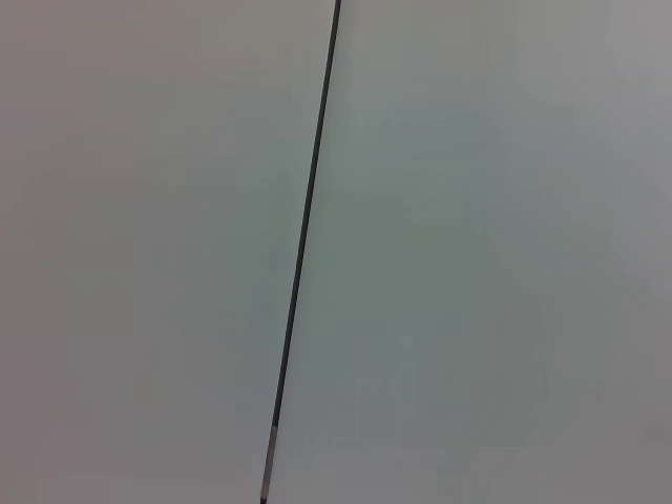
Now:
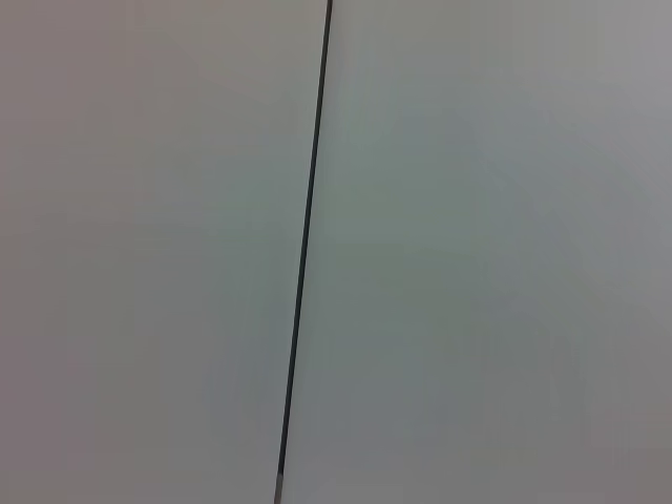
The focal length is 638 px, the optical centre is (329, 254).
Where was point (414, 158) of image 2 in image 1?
[433, 95]
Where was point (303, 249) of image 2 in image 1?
[309, 190]
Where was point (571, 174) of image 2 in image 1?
[604, 121]
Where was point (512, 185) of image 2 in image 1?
[539, 129]
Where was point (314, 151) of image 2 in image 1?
[325, 84]
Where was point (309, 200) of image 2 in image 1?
[317, 137]
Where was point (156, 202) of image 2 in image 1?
[150, 126]
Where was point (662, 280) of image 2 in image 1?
out of view
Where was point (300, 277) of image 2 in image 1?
[304, 220]
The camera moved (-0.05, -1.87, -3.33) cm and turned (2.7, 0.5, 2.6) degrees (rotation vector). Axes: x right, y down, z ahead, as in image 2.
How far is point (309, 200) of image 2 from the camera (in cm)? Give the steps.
In image 1: (317, 137)
Lens distortion: small
Without the rotation = (317, 137) rotated by (-2.7, -0.5, -2.6) degrees = (307, 169)
Shift in y = 169 − 200 = -31 px
Pixels from centre = 169 − 254 = -85 px
Depth = (focal length × move down − pixels from centre × move ahead) ÷ shift = (638 × (-1.87) − (-85) × (-3.33)) ÷ (-31) = (-1193.06 − 283.05) ÷ (-31) = -1476.11 ÷ (-31) = 47.6 cm
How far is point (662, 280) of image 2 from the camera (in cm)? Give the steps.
In image 1: out of view, so can't triangulate
Estimated depth ≈ 46.6 cm
